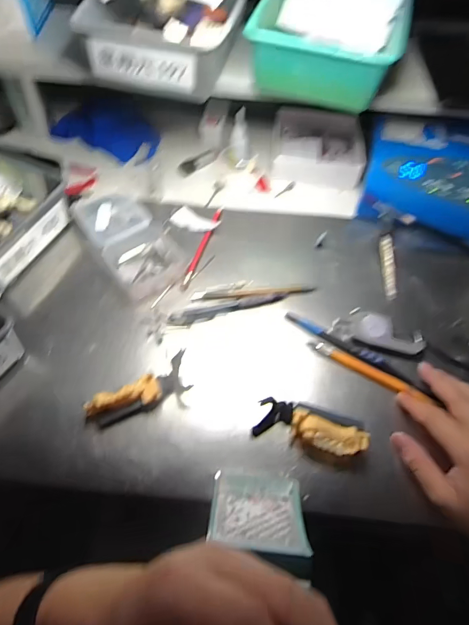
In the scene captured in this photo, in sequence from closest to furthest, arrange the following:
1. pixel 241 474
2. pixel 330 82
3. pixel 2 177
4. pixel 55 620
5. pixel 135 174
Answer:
1. pixel 55 620
2. pixel 241 474
3. pixel 330 82
4. pixel 2 177
5. pixel 135 174

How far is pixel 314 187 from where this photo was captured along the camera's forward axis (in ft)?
1.97

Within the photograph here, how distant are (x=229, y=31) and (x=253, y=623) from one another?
477mm

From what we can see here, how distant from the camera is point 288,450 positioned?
1.283 ft

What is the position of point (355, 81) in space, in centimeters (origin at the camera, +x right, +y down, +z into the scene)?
(12.8, -24.5, 42.3)

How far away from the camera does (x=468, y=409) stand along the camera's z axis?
1.221ft

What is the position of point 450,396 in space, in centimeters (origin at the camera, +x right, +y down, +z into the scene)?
(20.3, 7.9, 38.6)

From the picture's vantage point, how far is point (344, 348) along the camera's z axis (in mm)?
443

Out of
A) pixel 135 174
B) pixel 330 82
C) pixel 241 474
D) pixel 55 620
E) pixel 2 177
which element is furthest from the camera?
pixel 135 174

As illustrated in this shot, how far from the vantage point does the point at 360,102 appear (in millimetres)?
443

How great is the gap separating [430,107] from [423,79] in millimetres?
47

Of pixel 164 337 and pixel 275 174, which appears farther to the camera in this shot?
pixel 275 174

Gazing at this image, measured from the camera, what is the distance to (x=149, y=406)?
1.301 feet

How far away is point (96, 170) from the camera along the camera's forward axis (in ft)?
1.91

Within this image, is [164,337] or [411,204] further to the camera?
[411,204]

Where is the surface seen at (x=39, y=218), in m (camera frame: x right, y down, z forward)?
(-0.228, -0.110, 0.465)

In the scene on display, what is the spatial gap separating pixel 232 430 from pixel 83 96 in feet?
1.92

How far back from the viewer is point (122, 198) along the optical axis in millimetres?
509

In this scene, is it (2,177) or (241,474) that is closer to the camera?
(241,474)

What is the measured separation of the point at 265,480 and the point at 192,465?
6.9 centimetres

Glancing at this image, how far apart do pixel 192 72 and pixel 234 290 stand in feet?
0.78

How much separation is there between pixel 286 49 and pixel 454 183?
0.27 m

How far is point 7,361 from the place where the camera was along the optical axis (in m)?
0.40
